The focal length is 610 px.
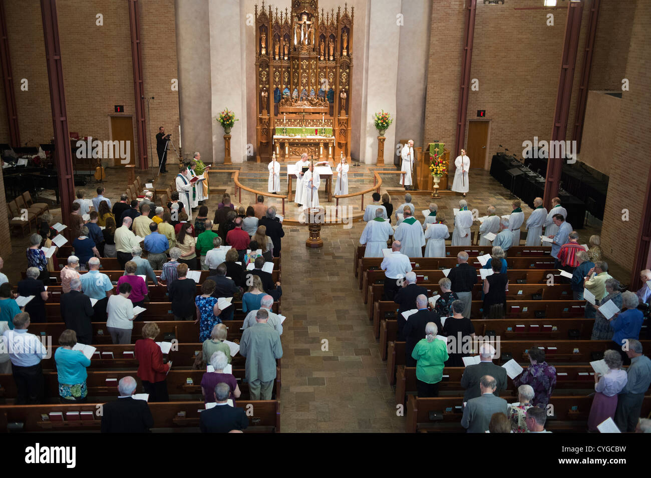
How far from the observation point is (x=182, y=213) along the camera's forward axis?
11.4m

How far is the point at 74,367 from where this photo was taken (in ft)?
23.2

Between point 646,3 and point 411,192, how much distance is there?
26.8 ft

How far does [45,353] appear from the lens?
7.41 meters

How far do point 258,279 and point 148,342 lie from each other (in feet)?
5.63

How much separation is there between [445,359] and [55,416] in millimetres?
4564

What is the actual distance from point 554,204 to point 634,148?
2878 millimetres

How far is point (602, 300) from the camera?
878 cm

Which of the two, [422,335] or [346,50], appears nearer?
[422,335]

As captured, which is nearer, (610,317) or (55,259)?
(610,317)

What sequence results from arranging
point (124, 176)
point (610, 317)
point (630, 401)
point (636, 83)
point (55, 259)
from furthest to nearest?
point (124, 176)
point (636, 83)
point (55, 259)
point (610, 317)
point (630, 401)

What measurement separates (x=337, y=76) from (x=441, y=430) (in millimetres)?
16892

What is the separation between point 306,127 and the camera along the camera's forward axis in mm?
21969

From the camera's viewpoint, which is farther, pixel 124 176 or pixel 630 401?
pixel 124 176

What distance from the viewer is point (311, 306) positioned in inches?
459

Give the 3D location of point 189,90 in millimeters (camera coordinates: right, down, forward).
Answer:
(-4754, -5164, 21344)

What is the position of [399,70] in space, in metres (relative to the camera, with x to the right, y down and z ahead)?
(2.61, -5.94, 21.62)

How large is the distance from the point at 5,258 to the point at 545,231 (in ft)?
39.9

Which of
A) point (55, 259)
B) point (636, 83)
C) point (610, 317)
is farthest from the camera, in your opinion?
point (636, 83)

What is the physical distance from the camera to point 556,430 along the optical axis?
7328 millimetres

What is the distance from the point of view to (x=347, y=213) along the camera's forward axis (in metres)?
17.1

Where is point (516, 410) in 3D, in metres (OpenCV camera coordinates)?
(1.94, 1.74, 6.23)
